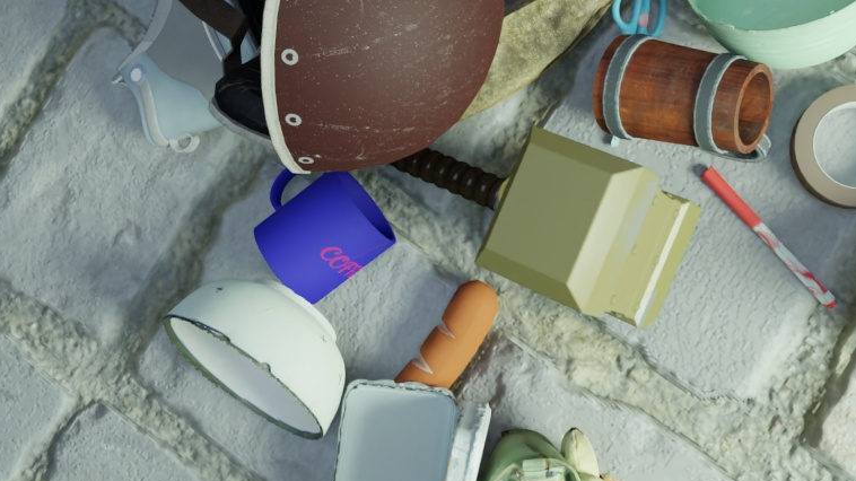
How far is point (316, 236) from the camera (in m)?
0.804
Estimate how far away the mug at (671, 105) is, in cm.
78.6
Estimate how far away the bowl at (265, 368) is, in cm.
81.3
